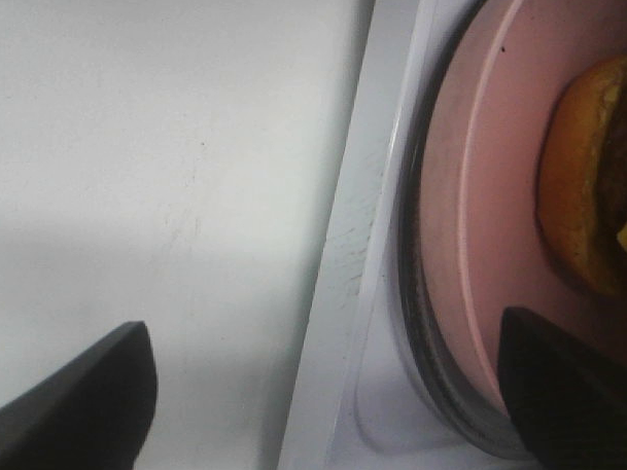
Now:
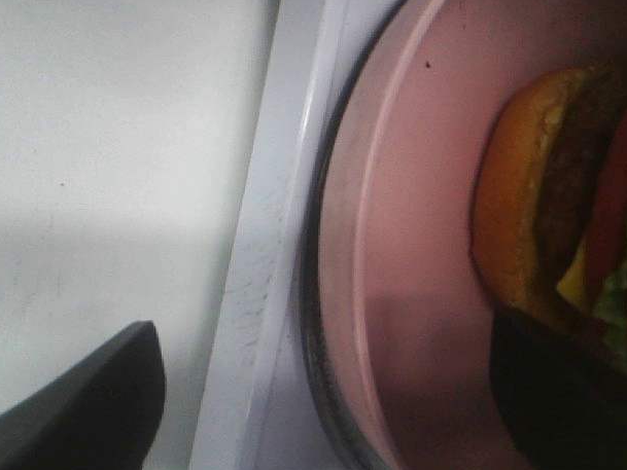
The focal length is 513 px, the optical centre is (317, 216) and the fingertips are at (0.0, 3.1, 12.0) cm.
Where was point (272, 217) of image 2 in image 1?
[373, 173]
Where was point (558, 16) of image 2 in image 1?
[610, 14]
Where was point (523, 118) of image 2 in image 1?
[584, 96]
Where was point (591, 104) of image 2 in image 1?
out of view
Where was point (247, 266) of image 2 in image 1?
[349, 216]
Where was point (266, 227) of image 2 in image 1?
[367, 182]
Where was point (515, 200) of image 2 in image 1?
[578, 164]
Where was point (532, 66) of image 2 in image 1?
[588, 55]
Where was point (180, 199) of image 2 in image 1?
[288, 163]
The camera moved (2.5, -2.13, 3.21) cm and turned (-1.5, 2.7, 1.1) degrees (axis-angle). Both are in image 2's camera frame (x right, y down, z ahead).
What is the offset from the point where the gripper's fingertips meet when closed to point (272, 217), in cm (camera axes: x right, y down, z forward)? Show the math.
In image 1: (373, 173)
Lens distortion: small
Without the rotation = (373, 173) rotated by (1.5, -2.7, -1.1) degrees = (348, 159)
Disparity in x = 348 - 272 = 76 px
Pixels from centre = 348 - 317 = 31 px
Depth = (focal length · move right - pixels from centre · move ahead) / disparity = (513 · 2.5 - 31 · 3.21) / 76 = (1282.5 - 99.51) / 76 = 1182.99 / 76 = 15.6 cm
Right of the camera = (x - centre x) · depth / focal length = (272 - 317) · 15.6 / 513 = -1.4 cm
Down from the camera = (y - centre y) · depth / focal length = (217 - 216) · 15.6 / 513 = 0.0 cm
From the fingertips = (right, down, depth) - fingertips = (-1.4, 0.0, 15.6) - (0.0, 3.1, 12.0) = (-1.4, -3.1, 3.6) cm
Is that point where the fingertips would close? no
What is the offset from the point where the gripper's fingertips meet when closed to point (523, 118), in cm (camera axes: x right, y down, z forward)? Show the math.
In image 1: (584, 96)
Lens distortion: small
Without the rotation = (584, 96) rotated by (1.5, -2.7, -1.1) degrees = (553, 80)
Disparity in y = 80 - 118 = -38 px
Pixels from centre = 80 - 216 = -136 px
Depth = (focal length · move down - pixels from centre · move ahead) / disparity = (513 · (-2.13) - (-136) · 3.21) / (-38) = (-1092.69 - (-436.56)) / (-38) = -656.13 / (-38) = 17.3 cm
Right of the camera = (x - centre x) · depth / focal length = (523 - 317) · 17.3 / 513 = 6.9 cm
Down from the camera = (y - centre y) · depth / focal length = (118 - 216) · 17.3 / 513 = -3.3 cm
From the fingertips = (right, down, depth) - fingertips = (6.9, -3.3, 17.3) - (0.0, 3.1, 12.0) = (6.9, -6.4, 5.3) cm
Is that point where the fingertips would close? no
